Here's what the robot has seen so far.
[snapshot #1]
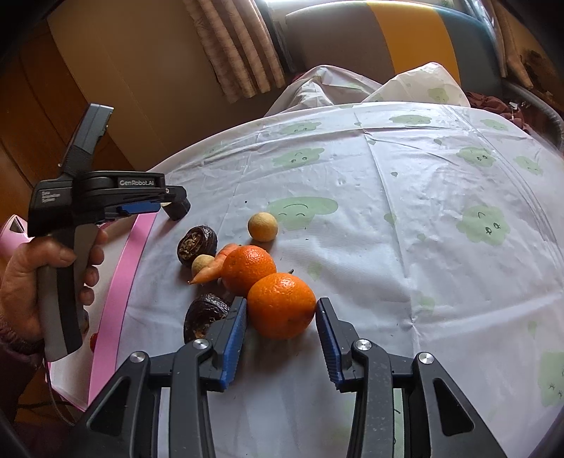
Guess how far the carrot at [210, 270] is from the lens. 15.2 cm.
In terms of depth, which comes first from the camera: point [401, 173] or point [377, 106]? Point [401, 173].
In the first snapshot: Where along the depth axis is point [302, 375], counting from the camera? 11.3 cm.
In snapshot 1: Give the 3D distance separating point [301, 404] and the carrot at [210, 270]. 11.0 cm.
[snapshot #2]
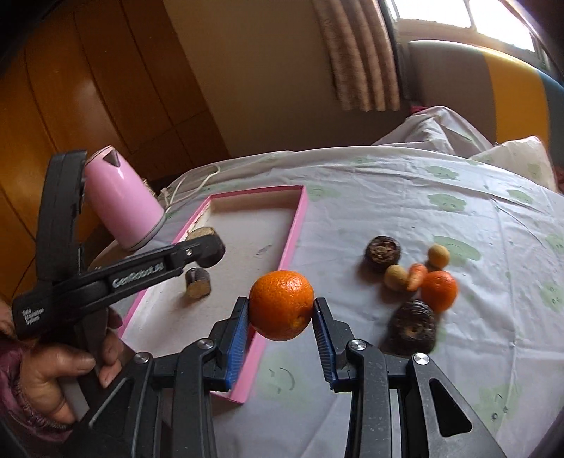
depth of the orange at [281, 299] 10.9 cm.
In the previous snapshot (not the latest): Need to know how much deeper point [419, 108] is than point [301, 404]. 16.2 cm.
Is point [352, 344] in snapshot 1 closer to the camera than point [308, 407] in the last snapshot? Yep.
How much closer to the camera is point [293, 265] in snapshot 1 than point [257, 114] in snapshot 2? 116.7 cm.
